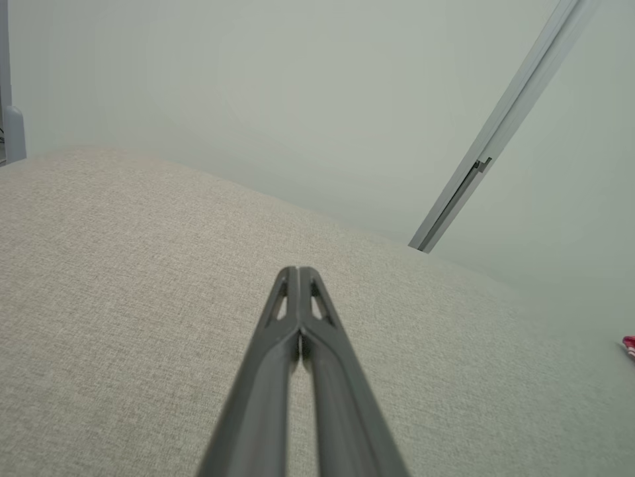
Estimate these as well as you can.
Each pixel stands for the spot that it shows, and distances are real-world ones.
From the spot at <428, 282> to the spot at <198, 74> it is 0.539 m.
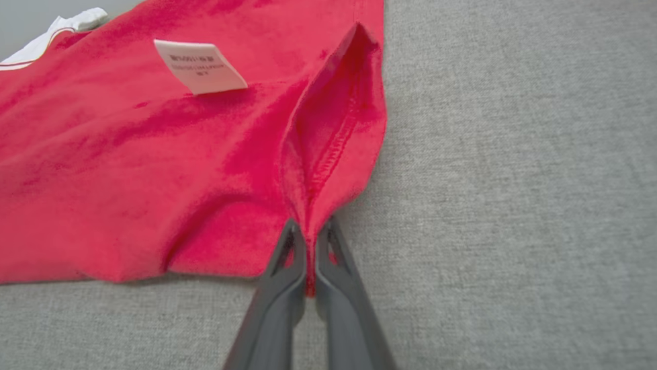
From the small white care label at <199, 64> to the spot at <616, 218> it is 0.165 m.
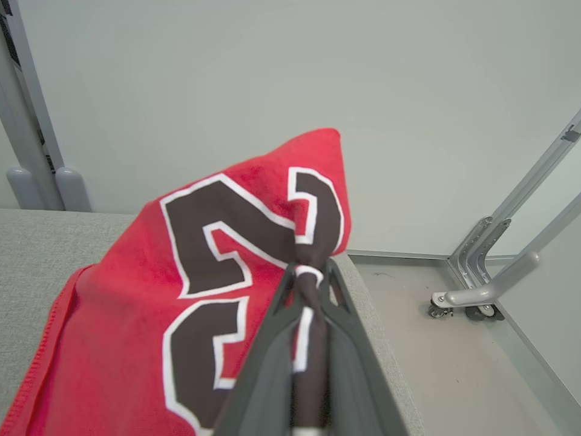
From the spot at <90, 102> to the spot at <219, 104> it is 0.188 m.
